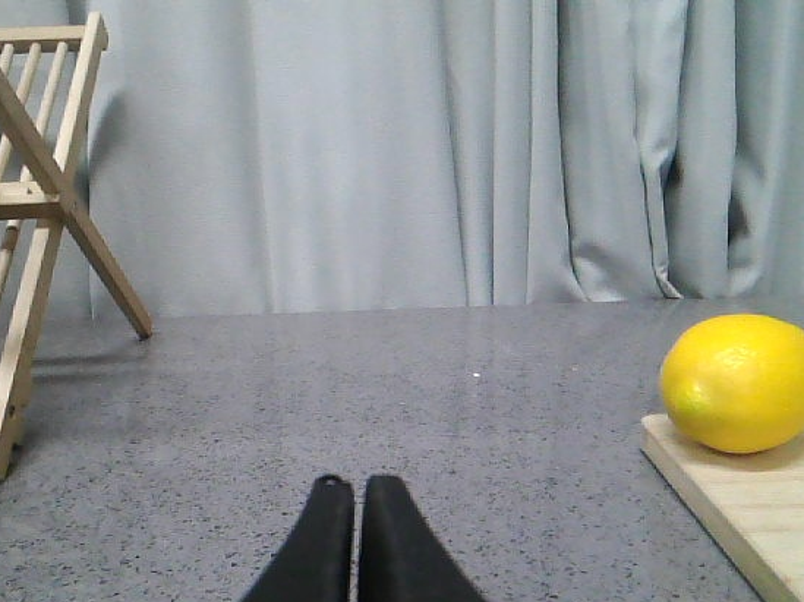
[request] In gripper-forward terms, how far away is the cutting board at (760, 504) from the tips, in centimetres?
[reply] The cutting board at (760, 504) is 15.8 cm ahead.
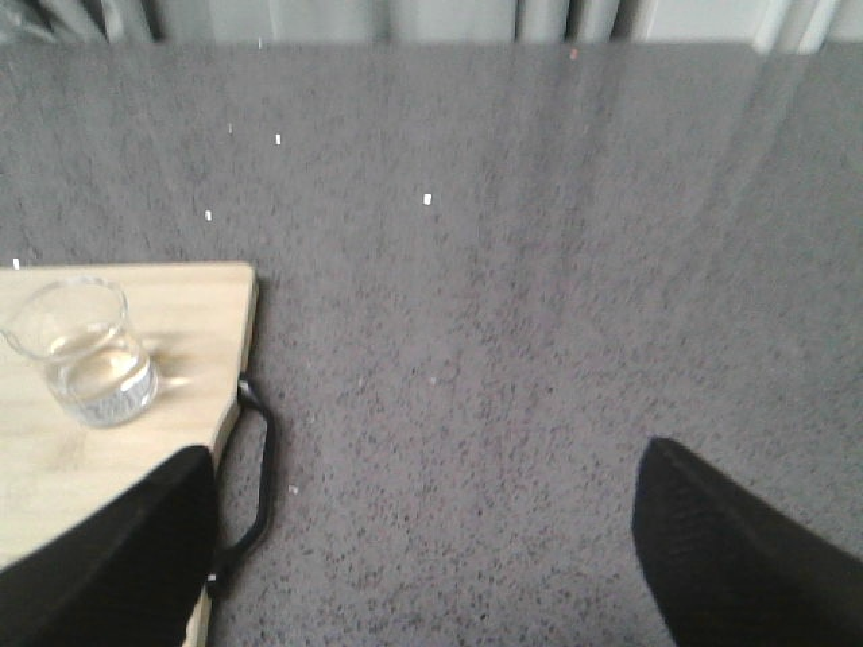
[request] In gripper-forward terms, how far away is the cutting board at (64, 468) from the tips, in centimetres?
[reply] The cutting board at (64, 468) is 16.6 cm ahead.
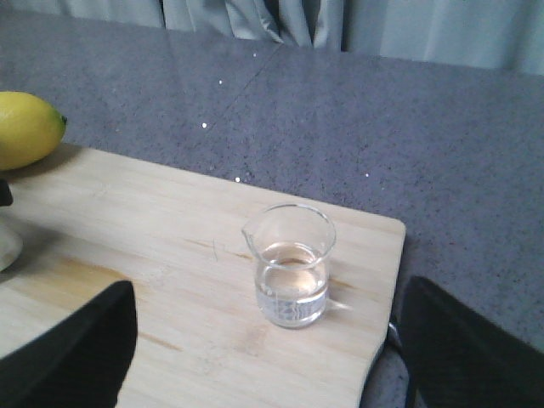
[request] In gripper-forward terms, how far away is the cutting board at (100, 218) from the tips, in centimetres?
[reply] The cutting board at (100, 218) is 20.1 cm ahead.
